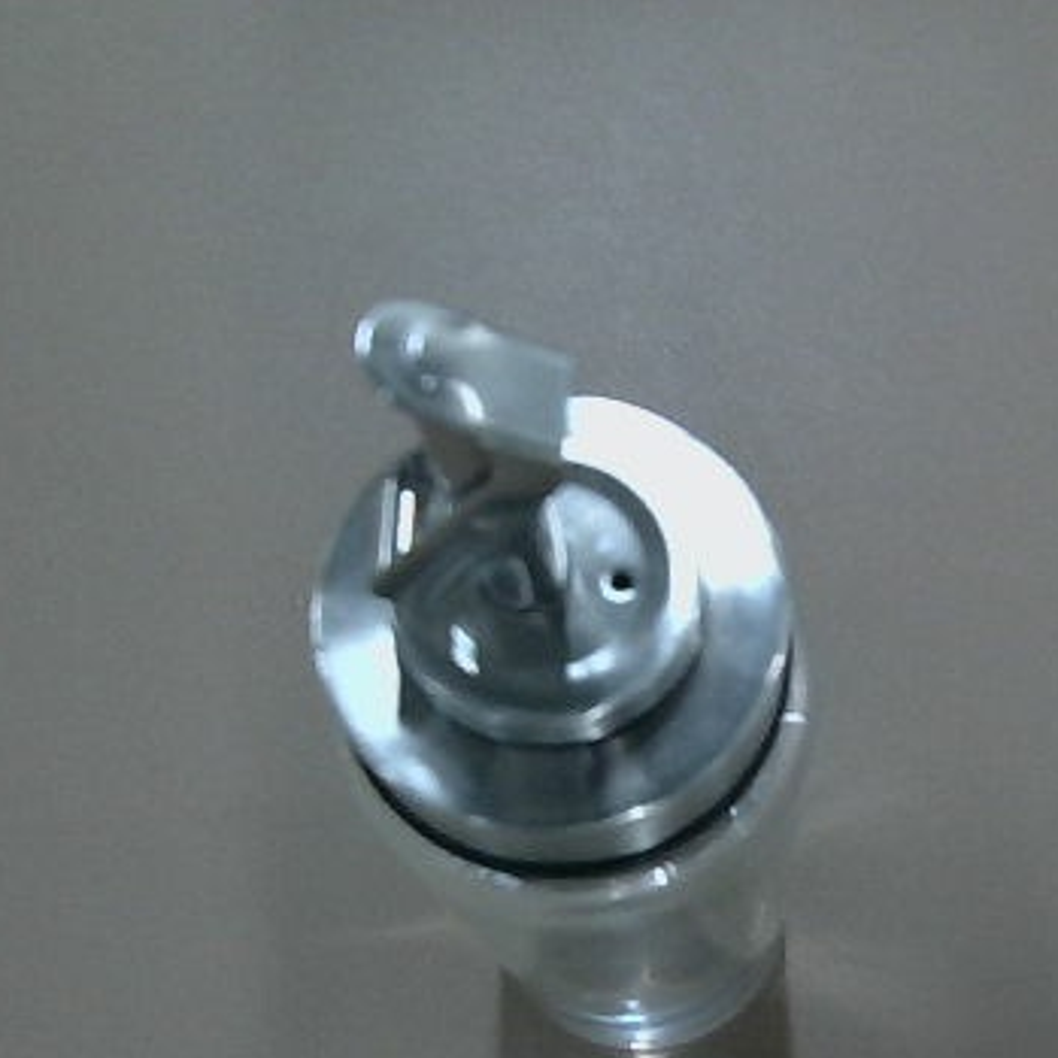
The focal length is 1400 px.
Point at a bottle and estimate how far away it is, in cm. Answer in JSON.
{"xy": [559, 659], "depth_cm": 14.1}
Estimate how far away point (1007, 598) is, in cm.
33.0
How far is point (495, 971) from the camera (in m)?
0.300
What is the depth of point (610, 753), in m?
0.144
